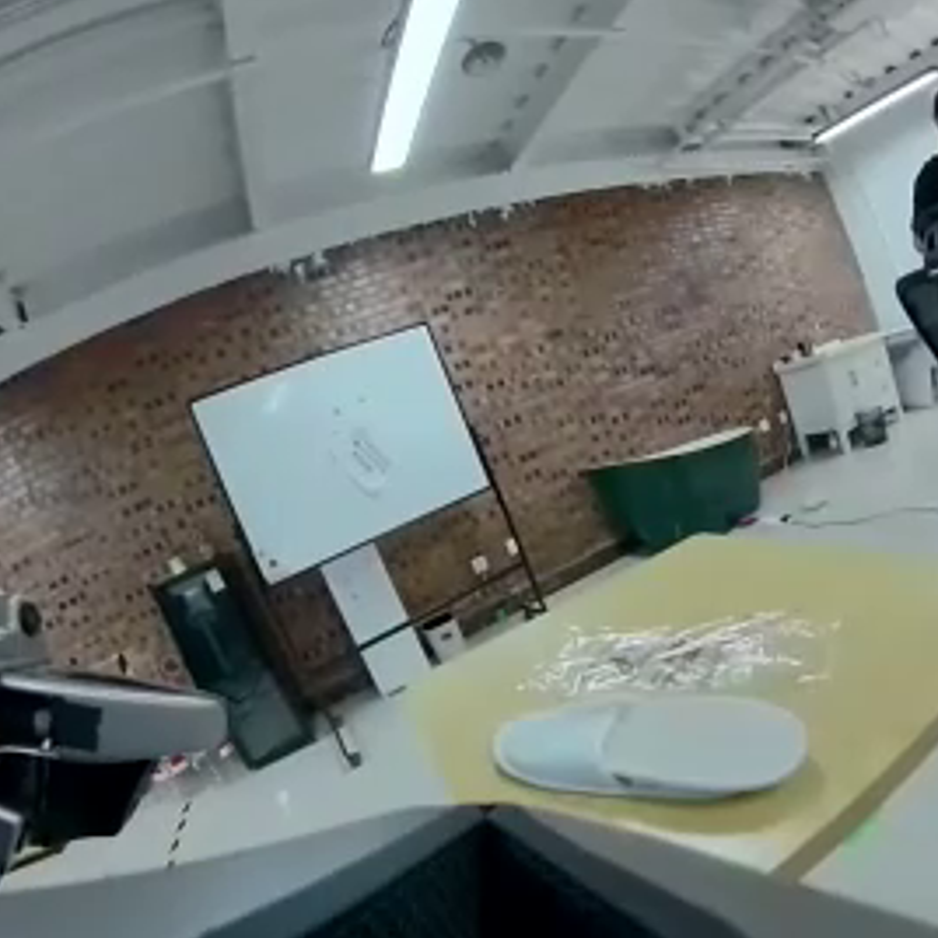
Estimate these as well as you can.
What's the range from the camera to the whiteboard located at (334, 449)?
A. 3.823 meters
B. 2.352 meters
B
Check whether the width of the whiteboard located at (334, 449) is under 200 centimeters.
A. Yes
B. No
A
